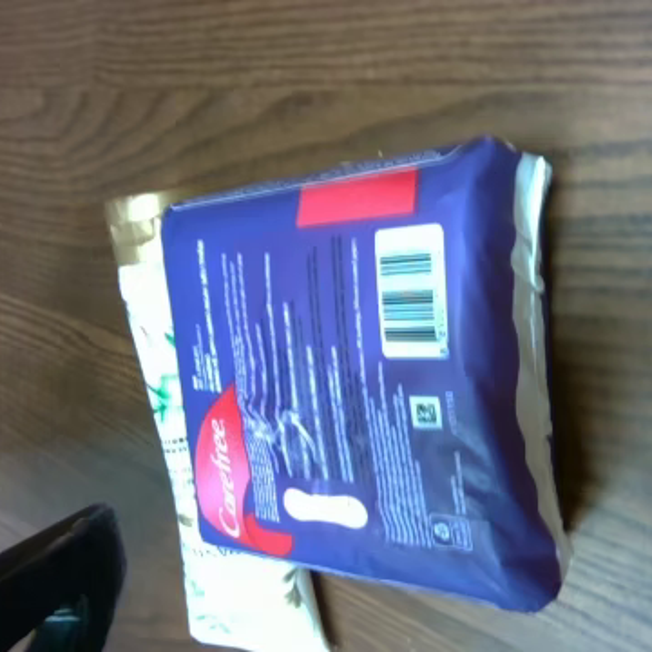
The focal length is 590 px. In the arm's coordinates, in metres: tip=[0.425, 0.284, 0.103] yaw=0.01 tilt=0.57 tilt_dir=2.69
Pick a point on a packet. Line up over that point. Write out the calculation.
Packet: pixel (357, 287)
Where the gripper would land: (542, 408)
Gap right in the image ≈ -0.044 m
Gap up in the image ≈ 0.032 m
Image right, in the arm's axes = (cos(yaw), sin(yaw)) = (cos(0.01), sin(0.01)) = (1.000, 0.010)
Image up, in the arm's axes = (-sin(yaw), cos(yaw)) = (-0.010, 1.000)
Move = gap right × image right + gap up × image up = -0.044 × (1.000, 0.010) + 0.032 × (-0.010, 1.000) = (-0.044, 0.032) m
New position = tip + move = (0.425, 0.284) + (-0.044, 0.032) = (0.381, 0.316) m
Distance to move = √((-0.044)² + 0.032²) = 0.054 m
Lined up before moving (within 0.02 m)? 0.054 ≥ 0.02, so no
